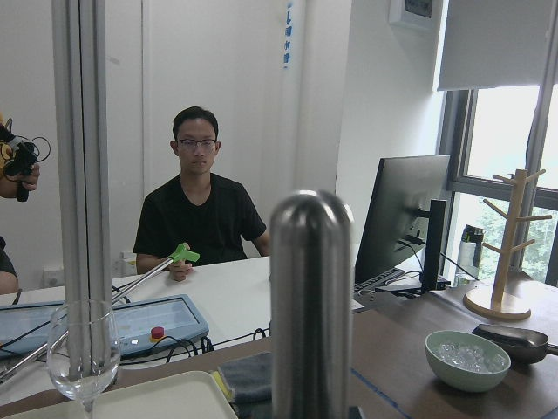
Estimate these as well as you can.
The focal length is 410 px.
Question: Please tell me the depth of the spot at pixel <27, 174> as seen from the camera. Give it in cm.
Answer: It's about 114.5 centimetres away.

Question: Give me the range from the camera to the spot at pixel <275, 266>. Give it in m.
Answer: I'd say 0.102 metres.

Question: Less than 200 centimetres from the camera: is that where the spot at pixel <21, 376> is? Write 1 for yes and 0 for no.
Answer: 1

